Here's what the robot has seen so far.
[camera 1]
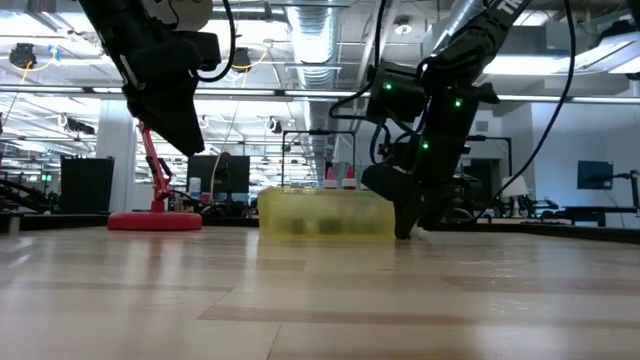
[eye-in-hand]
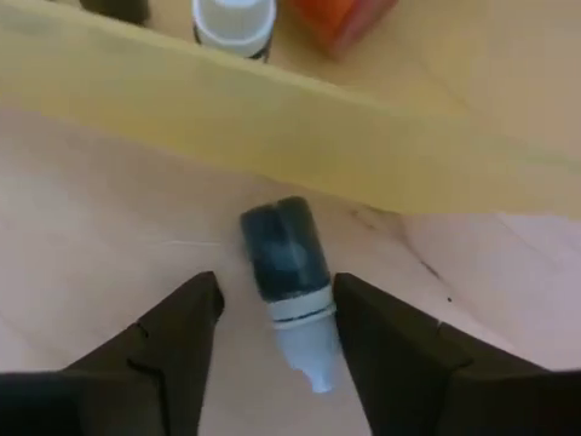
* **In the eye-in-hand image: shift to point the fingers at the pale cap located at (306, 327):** 0.6cm to the right and 0.1cm down
